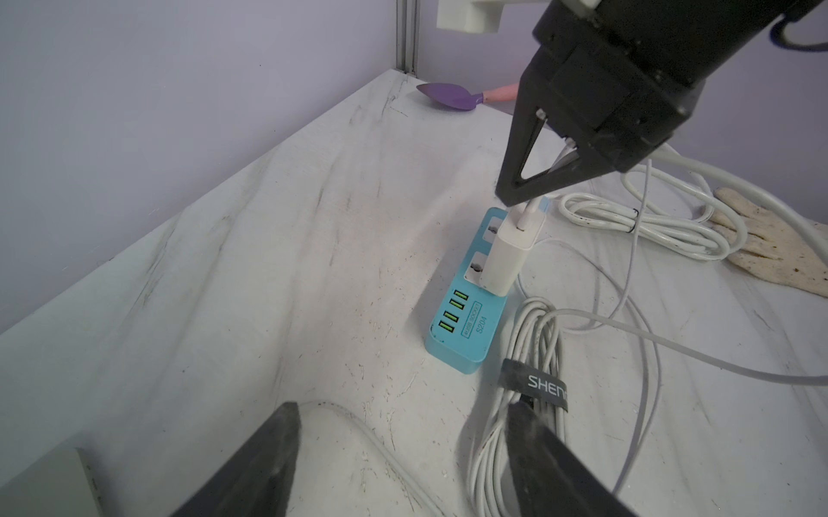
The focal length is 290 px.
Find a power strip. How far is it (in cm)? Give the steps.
Position in the image: (464, 324)
Edges: (454, 277), (505, 301)
Size in pixels = √((505 − 454)² + (301 − 277)²) = 56 px
True size ≈ 4.9 cm
Depth = focal length × true size ÷ size in pixels = 290 × 4.9 ÷ 56 = 25.4 cm
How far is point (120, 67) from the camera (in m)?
0.255
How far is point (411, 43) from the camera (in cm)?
56.9
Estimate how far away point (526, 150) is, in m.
0.181
